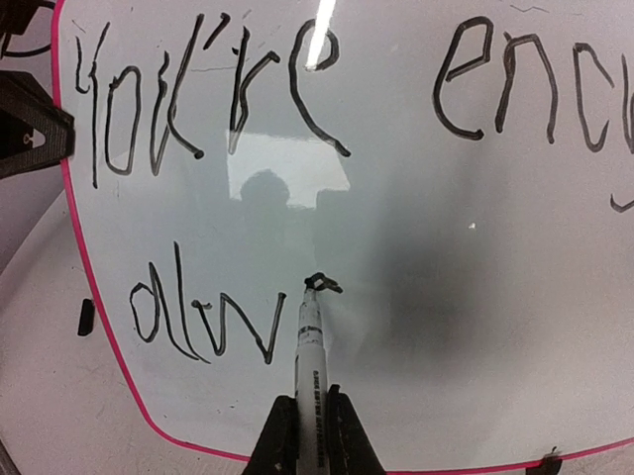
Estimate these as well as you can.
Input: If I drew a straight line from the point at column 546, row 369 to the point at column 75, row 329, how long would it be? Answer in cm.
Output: 41.7
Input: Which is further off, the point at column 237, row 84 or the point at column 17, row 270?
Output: point at column 17, row 270
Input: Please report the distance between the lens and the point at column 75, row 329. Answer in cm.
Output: 30.9
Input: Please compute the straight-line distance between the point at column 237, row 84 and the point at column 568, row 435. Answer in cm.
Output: 26.0
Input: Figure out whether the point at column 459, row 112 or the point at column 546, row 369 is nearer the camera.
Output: point at column 459, row 112
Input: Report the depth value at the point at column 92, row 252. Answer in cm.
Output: 15.8
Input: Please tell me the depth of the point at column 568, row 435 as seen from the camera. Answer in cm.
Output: 14.3
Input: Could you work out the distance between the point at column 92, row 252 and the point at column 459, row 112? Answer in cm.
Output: 18.4
